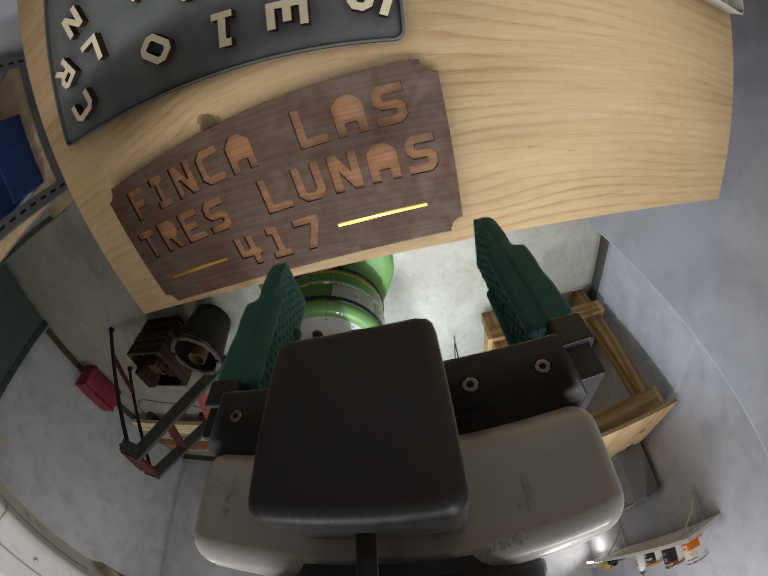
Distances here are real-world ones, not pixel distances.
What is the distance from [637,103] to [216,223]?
0.66m

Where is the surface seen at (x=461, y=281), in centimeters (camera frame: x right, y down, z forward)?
(38.3, -3.2, 150.8)

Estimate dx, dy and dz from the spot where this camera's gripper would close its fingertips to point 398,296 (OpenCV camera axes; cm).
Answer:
(7.2, 5.5, 139.1)

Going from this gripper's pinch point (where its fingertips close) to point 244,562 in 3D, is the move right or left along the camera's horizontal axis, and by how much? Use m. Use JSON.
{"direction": "left", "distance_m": 0.029}

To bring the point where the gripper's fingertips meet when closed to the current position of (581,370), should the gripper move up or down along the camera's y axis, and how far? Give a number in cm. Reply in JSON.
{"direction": "down", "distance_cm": 3.5}

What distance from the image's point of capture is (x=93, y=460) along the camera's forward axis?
1691 mm

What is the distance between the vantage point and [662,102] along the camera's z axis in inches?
11.53

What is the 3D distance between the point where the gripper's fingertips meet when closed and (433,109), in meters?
0.26

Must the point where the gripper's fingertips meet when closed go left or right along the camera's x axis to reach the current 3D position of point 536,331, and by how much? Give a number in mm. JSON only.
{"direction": "right", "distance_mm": 47}

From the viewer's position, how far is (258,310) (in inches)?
4.91

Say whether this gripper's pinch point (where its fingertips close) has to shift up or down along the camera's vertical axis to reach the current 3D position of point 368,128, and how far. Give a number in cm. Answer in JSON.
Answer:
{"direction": "up", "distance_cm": 17.5}

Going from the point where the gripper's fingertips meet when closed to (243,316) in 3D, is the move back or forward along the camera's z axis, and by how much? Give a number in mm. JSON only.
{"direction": "back", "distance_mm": 33}

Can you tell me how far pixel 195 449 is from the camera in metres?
2.52

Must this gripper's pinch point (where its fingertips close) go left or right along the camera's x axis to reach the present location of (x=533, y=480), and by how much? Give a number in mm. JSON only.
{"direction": "right", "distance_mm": 28}

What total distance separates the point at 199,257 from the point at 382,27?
1.332ft

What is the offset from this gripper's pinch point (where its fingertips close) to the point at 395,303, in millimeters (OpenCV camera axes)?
(58, 91, 1418)

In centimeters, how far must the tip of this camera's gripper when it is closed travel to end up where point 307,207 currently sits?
26.6

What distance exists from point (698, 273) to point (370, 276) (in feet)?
3.46

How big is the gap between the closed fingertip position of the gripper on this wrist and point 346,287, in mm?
852

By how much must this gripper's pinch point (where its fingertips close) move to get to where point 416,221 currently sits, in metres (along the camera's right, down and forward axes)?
(0.044, -0.076, 0.250)
